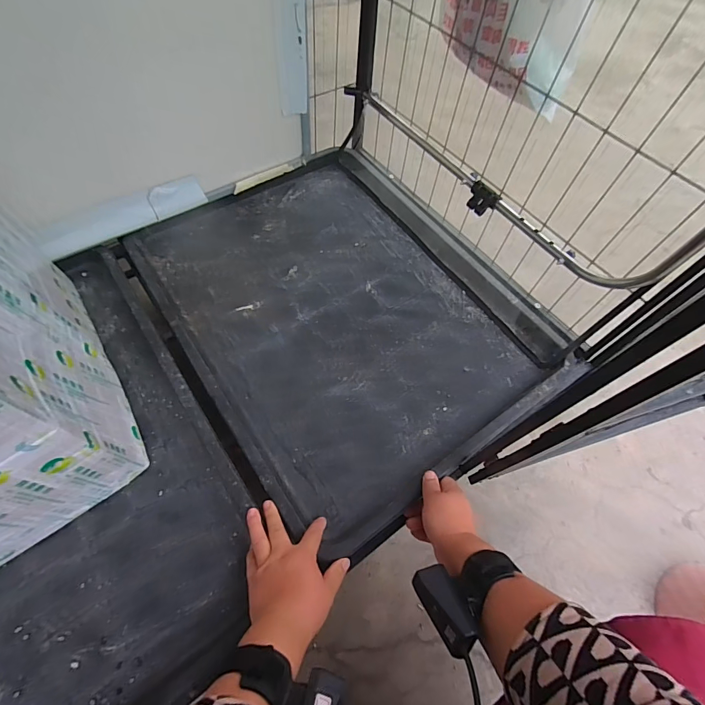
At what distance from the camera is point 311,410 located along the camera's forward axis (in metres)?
0.573

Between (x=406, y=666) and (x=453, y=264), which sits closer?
(x=406, y=666)

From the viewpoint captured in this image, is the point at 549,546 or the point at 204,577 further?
the point at 549,546

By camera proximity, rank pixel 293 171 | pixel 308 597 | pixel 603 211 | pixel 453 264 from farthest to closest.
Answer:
pixel 293 171
pixel 453 264
pixel 603 211
pixel 308 597

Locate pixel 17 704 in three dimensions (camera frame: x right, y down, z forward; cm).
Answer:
(-35.3, 37.2, 40.1)

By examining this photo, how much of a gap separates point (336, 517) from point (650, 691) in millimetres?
339

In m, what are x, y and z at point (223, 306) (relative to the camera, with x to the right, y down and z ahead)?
(-0.225, -0.079, 0.661)

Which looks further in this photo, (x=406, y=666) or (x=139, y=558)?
(x=406, y=666)

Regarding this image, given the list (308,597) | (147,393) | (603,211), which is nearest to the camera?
(308,597)

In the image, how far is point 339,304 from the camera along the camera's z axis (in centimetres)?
67.2

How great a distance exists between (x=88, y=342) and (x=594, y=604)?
87.1 centimetres

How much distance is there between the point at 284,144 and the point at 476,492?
29.53 inches

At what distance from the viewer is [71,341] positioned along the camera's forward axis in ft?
1.632

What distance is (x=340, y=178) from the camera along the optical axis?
83.0 centimetres

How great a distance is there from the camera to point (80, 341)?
519mm

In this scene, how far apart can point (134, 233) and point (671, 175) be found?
2.667 ft

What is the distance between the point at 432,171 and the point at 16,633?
90.2 centimetres

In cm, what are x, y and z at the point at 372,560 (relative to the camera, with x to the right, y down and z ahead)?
(3.3, 33.9, 62.0)

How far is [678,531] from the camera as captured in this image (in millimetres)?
679

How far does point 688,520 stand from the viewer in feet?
2.258

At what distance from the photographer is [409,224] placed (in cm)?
76.3

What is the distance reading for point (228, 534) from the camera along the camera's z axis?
0.489 metres

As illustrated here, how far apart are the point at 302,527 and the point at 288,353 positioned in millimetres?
265
